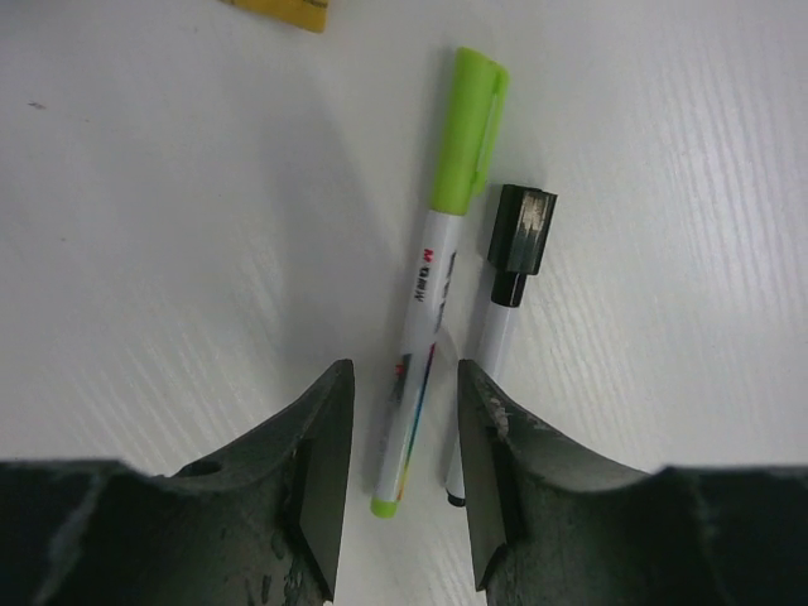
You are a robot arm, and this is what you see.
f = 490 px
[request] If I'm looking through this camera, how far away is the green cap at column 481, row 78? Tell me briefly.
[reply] Roughly 0.123 meters.
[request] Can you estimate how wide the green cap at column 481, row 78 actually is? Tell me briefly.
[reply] My estimate is 0.013 meters.
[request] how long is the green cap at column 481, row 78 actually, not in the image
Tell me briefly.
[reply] It's about 0.040 meters long.
